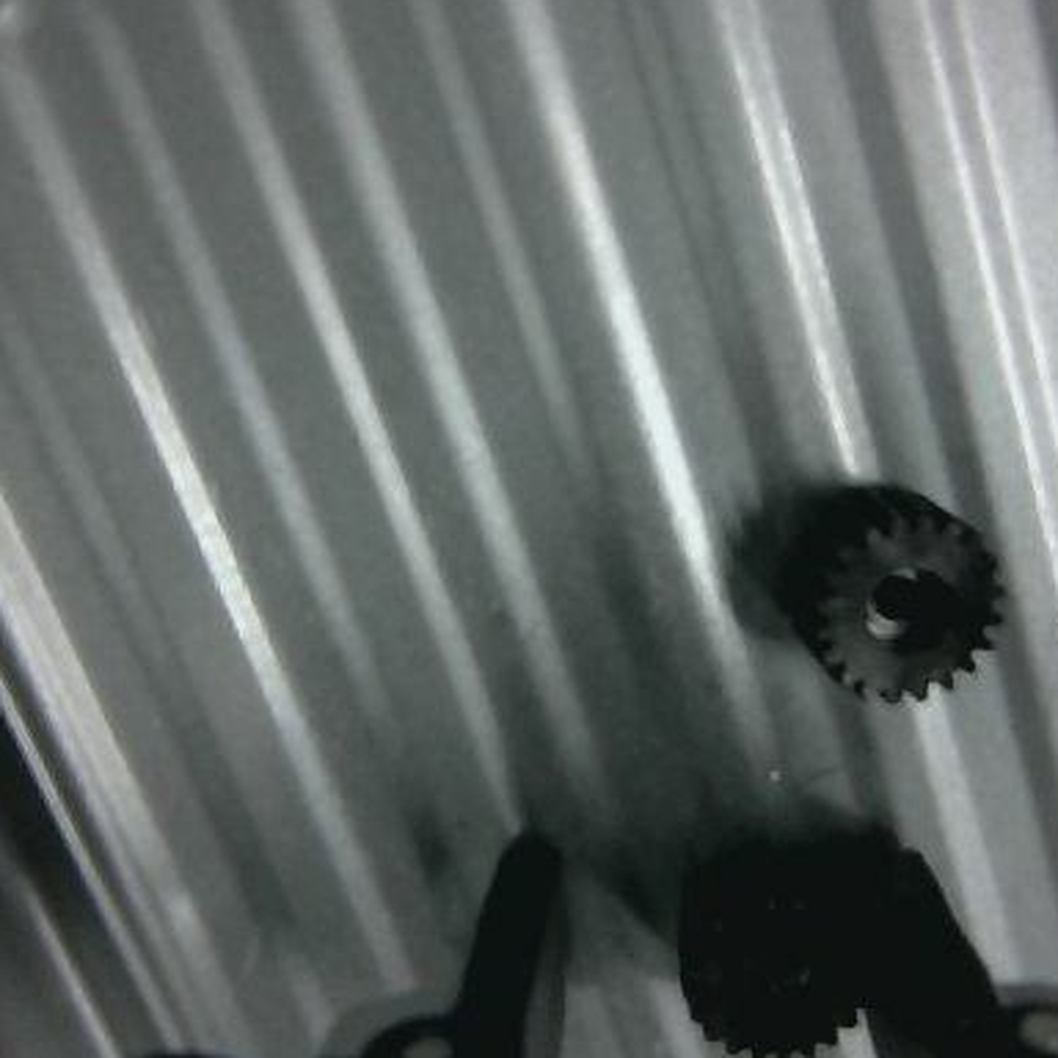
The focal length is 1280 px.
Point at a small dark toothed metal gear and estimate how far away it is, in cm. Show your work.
Location: (891, 579)
Endpoints: (802, 540), (978, 649)
Apparent size = √((978 - 802)² + (649 - 540)²) = 207 px
Physical size ≈ 2.1 cm
Distance = focal length · physical size / apparent size = 1280 · 2.1 / 207 = 13.0 cm
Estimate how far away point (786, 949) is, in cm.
14.3
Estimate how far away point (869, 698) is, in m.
0.148
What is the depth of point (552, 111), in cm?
13.0
